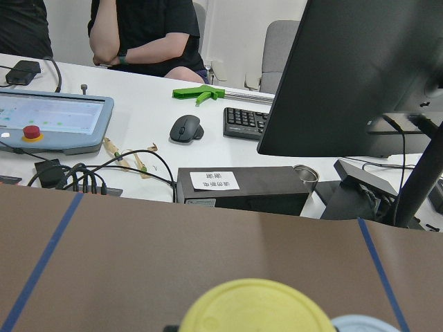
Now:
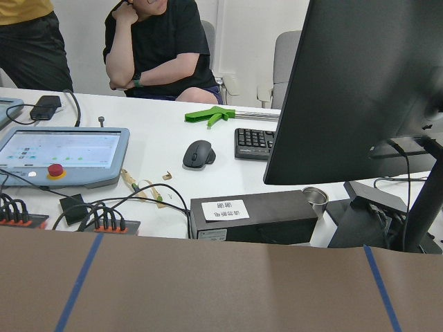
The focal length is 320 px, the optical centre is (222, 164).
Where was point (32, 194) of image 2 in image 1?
[5, 157]
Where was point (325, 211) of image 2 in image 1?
[314, 192]
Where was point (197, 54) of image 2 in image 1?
[187, 35]
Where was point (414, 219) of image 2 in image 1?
[406, 198]
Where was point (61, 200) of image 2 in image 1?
[36, 163]
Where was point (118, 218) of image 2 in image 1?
[99, 183]
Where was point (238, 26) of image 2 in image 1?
[228, 14]
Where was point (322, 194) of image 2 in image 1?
[313, 173]
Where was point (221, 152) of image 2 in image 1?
[209, 129]
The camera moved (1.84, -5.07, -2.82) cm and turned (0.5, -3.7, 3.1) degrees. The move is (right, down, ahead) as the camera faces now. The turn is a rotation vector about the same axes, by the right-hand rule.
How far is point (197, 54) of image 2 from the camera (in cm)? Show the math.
Match in image 1: (187, 35)
Lens distortion: small
With the camera's turn undone = (187, 35) rotated by (-0.5, 3.7, -3.1) degrees = (201, 40)
Parallax in y = 40 − 54 = -14 px
Pixels from centre = 40 − 164 = -124 px
Depth = (focal length × move down − pixels from centre × move ahead) ÷ parallax = (320 × (-5.07) − (-124) × (-2.82)) ÷ (-14) = (-1622.4 − 349.68) ÷ (-14) = -1972.08 ÷ (-14) = 140.9 cm
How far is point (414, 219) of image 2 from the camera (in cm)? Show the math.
Match in image 1: (406, 198)
Lens distortion: small
With the camera's turn undone = (406, 198) rotated by (-0.5, 3.7, -3.1) degrees = (437, 191)
Parallax in y = 191 − 219 = -28 px
Pixels from centre = 191 − 164 = 27 px
Depth = (focal length × move down − pixels from centre × move ahead) ÷ parallax = (320 × (-5.07) − 27 × (-2.82)) ÷ (-28) = (-1622.4 − (-76.14)) ÷ (-28) = -1546.26 ÷ (-28) = 55.2 cm
